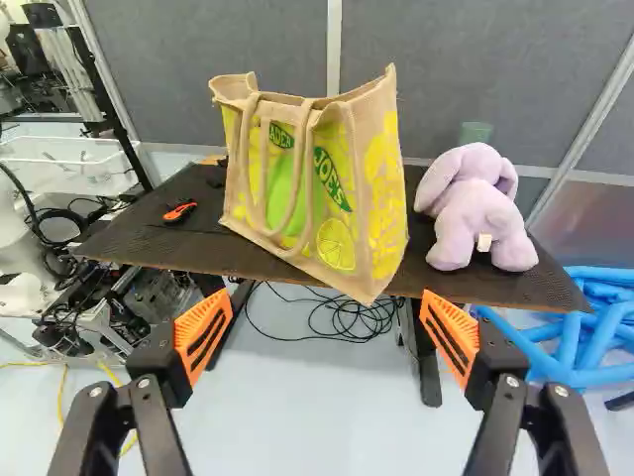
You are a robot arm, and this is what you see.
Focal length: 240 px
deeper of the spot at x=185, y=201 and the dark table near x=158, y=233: the spot at x=185, y=201
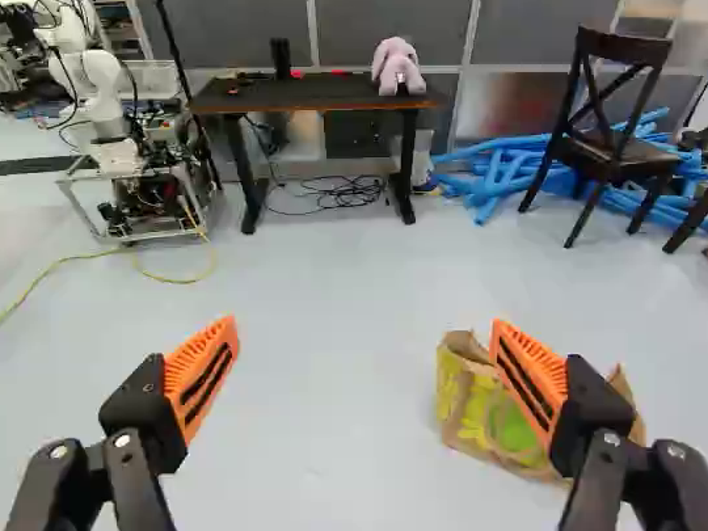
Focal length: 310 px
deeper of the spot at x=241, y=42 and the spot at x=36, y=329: the spot at x=241, y=42
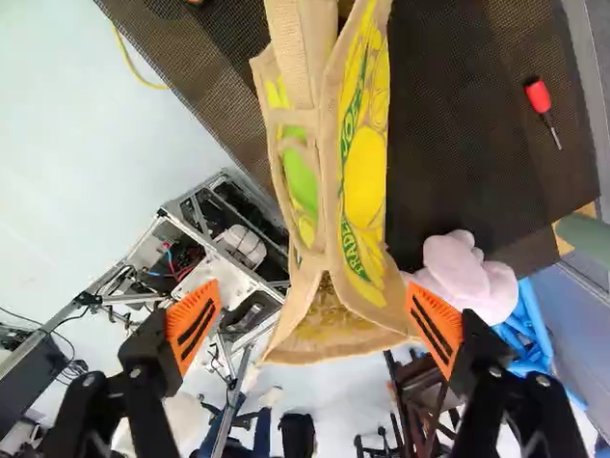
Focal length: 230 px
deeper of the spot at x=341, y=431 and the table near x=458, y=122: the spot at x=341, y=431
